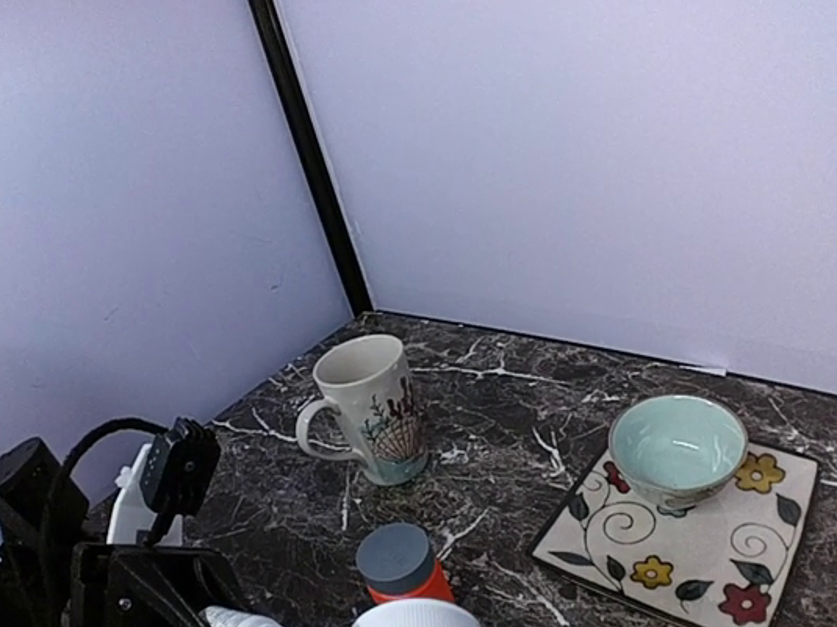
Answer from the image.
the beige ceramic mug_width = 12.1 centimetres.
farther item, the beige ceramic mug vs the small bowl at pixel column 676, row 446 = The beige ceramic mug.
